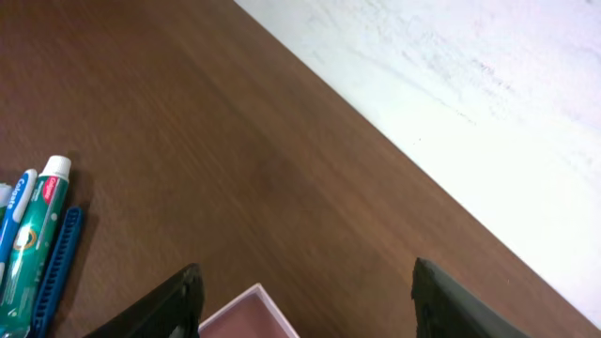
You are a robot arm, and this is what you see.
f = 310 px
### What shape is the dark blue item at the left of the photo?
It is long and thin, like a slim stick.

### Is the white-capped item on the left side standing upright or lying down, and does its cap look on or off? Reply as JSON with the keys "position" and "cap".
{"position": "lying down", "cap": "on"}

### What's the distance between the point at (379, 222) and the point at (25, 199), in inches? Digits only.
13

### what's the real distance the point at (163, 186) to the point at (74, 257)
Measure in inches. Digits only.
4

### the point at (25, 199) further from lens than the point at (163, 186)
No.

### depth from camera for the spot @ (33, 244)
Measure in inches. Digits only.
9

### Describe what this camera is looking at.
The camera looks down at a dark brown surface that runs diagonally across the view, with a white area in the upper right. On the left are a few long, slim items, including a green one with a white cap and a dark blue one. Two black gripper fingers show at the bottom edge, with part of a pale-edged, brownish box-like object between them.

